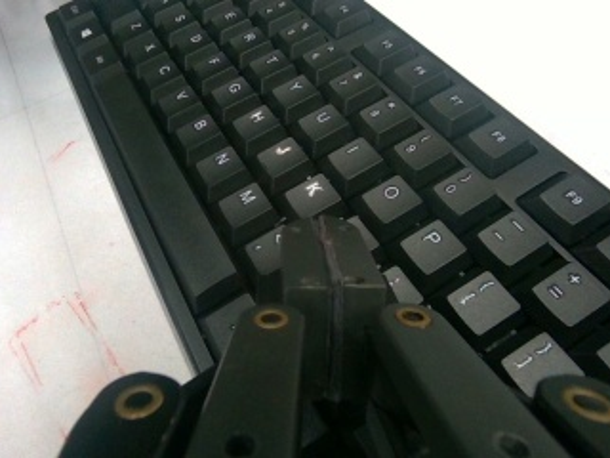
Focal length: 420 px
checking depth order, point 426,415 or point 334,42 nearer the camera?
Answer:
Point 426,415
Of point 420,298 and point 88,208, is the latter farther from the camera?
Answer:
Yes
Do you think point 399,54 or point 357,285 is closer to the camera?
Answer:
Point 357,285
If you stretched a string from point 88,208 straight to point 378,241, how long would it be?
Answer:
Approximately 112mm
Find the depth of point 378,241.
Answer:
Approximately 123mm
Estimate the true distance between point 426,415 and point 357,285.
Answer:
Approximately 26mm
